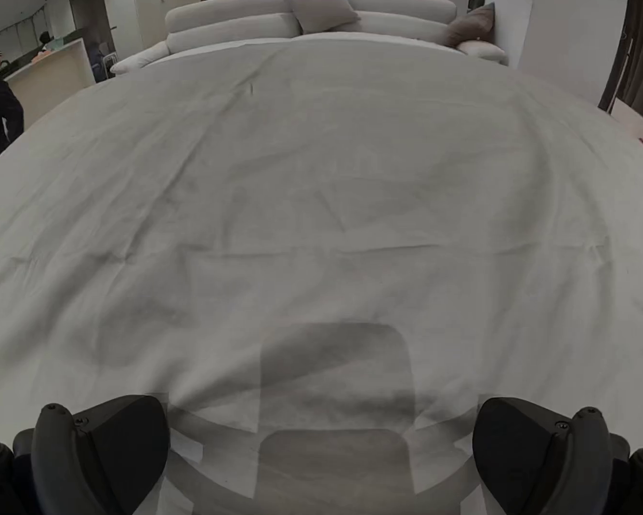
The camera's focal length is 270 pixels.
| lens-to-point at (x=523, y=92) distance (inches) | 15.3 |
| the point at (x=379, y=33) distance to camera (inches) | 60.4 |
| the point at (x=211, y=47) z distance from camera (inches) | 59.4 |
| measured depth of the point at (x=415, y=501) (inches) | 5.0 |
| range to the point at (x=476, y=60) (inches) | 21.7 |
